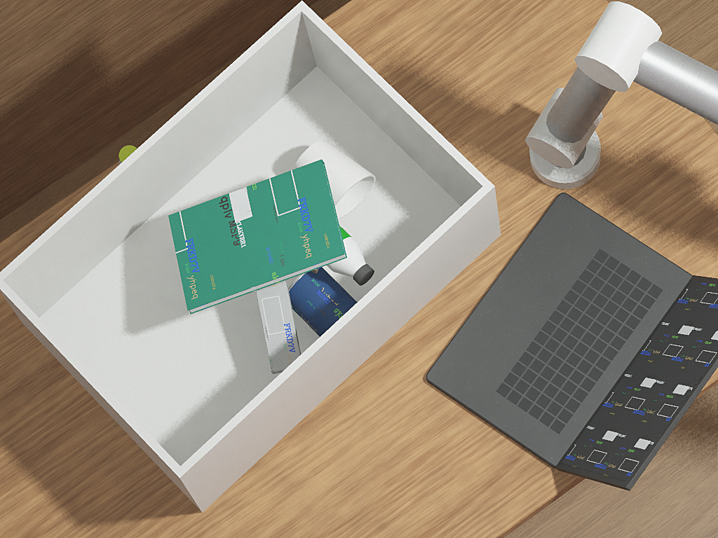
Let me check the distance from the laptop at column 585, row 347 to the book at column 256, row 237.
About 50 centimetres.
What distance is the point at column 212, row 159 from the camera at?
About 420 centimetres.
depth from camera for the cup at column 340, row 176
About 408 centimetres.
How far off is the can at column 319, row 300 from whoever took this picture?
About 404 centimetres.
